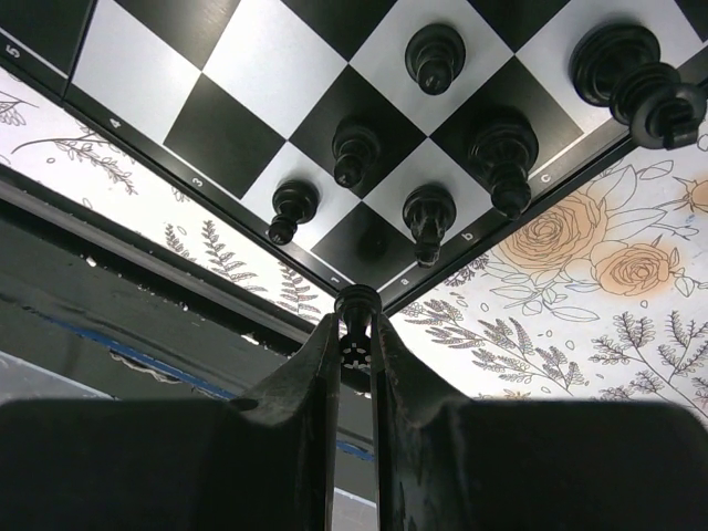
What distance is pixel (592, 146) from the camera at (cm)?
12.6cm

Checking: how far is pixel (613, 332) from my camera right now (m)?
0.195m

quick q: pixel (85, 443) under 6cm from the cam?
yes

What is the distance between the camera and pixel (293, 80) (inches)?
5.0in

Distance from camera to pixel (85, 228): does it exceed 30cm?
no

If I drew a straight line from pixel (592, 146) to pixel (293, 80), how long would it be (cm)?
9.0cm

